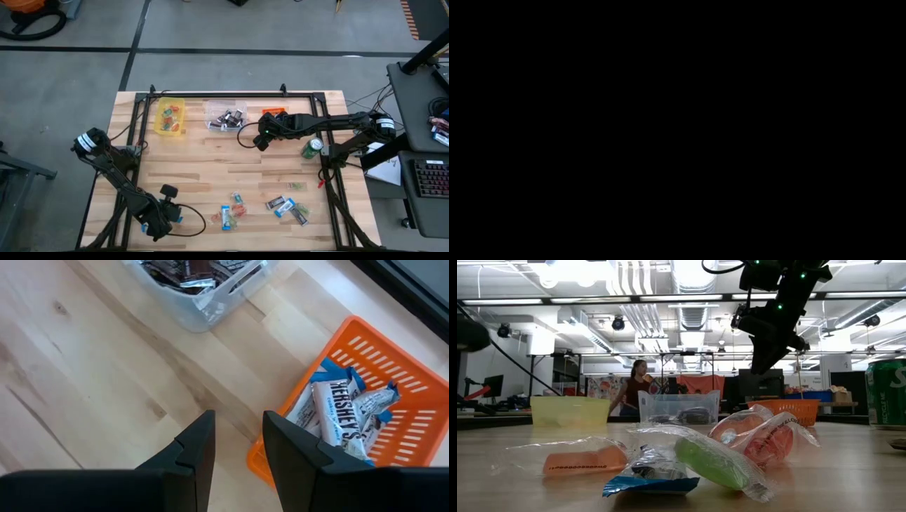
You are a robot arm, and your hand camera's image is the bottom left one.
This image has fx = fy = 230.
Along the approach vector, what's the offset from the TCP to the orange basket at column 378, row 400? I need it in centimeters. 8.6 centimeters
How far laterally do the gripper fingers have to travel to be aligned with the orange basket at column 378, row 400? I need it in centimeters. Right 12.7 centimeters
